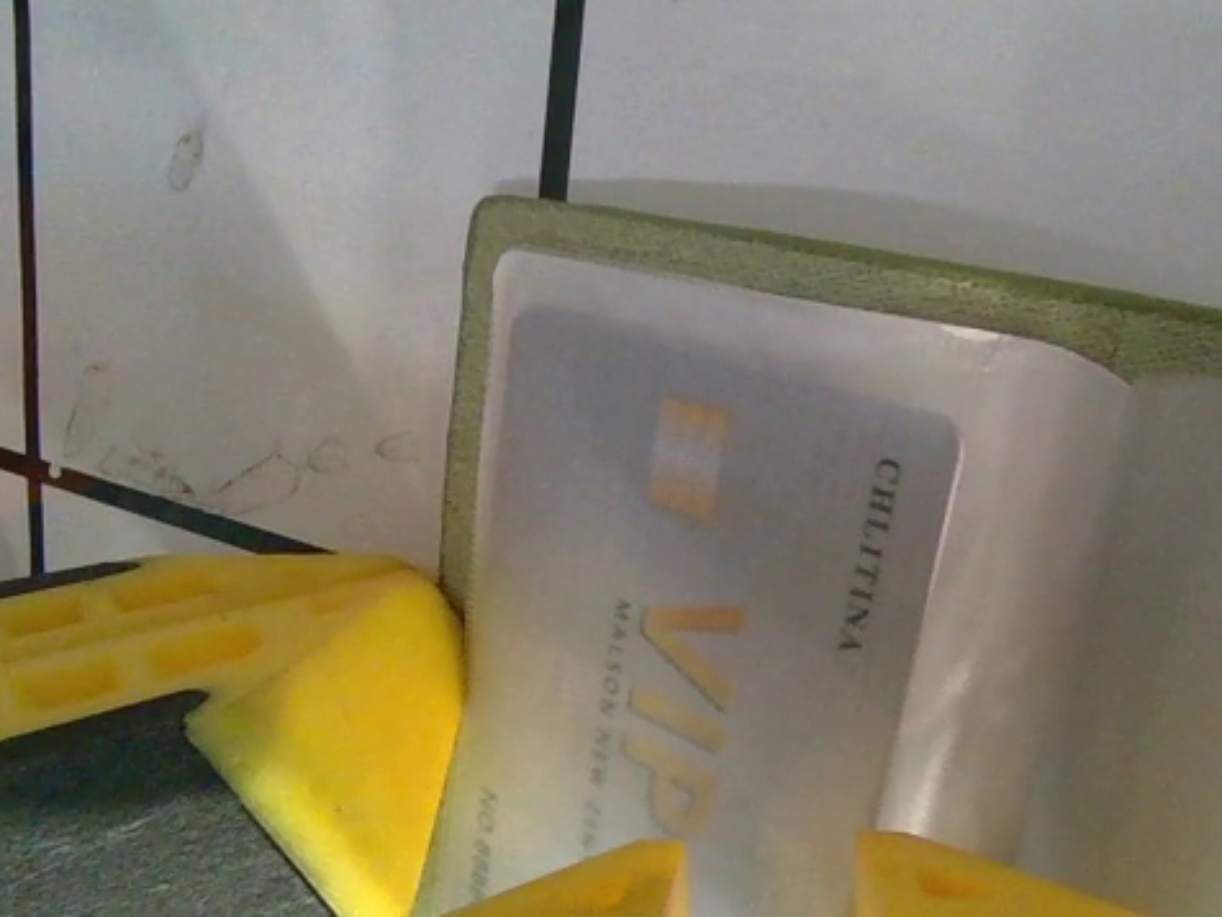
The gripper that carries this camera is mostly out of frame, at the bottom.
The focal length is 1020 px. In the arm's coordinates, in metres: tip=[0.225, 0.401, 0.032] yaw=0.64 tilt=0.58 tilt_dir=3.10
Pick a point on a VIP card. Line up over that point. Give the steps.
VIP card: at (694, 635)
Spot straight below the gripper: (790, 867)
Gap right in the image ≈ -0.008 m
Gap up in the image ≈ 0.022 m
Image right, in the arm's axes = (cos(yaw), sin(yaw)) = (cos(0.64), sin(0.64)) = (0.802, 0.597)
Image up, in the arm's axes = (-sin(yaw), cos(yaw)) = (-0.597, 0.802)
Move = gap right · image right + gap up · image up = -0.008 · (0.802, 0.597) + 0.022 · (-0.597, 0.802) = (-0.020, 0.013) m
Target = tip + move = (0.225, 0.401) + (-0.020, 0.013) = (0.205, 0.414) m
Distance to move = √((-0.020)² + 0.013²) = 0.024 m
Lined up to begin with (within 0.02 m)? 0.024 ≥ 0.02, so no
